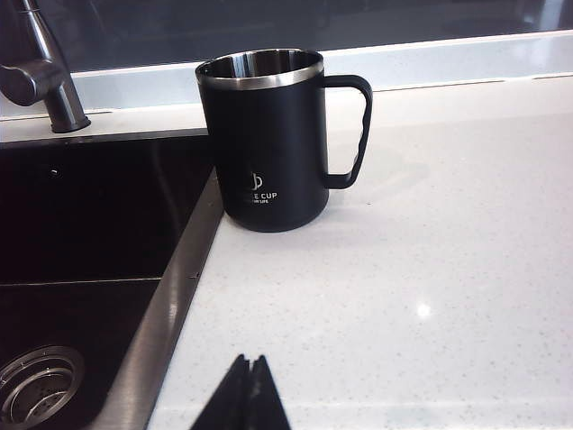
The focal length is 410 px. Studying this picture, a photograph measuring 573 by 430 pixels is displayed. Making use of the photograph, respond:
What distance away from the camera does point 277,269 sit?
0.862 feet

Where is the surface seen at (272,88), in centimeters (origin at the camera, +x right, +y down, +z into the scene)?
(-0.8, -7.3, 23.9)

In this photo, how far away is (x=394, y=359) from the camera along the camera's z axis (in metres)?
0.198

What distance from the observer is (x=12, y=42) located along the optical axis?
0.550 meters

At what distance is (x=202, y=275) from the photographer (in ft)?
0.864

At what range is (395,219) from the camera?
299 millimetres

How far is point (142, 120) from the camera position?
1.794ft

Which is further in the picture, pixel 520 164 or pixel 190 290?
pixel 520 164

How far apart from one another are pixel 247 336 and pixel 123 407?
0.213ft

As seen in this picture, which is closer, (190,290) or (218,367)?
(218,367)

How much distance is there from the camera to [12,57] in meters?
0.563

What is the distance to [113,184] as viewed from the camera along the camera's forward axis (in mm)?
470

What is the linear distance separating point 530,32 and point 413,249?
0.442 m

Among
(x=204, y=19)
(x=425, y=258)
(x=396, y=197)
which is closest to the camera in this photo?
(x=425, y=258)

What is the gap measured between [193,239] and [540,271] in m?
0.224

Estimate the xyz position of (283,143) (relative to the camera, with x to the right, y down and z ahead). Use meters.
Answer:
(-0.002, -0.045, 0.259)

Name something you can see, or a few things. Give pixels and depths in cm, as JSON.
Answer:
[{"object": "mug", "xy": [267, 143], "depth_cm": 25.7}]

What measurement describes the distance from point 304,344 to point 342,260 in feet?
0.232
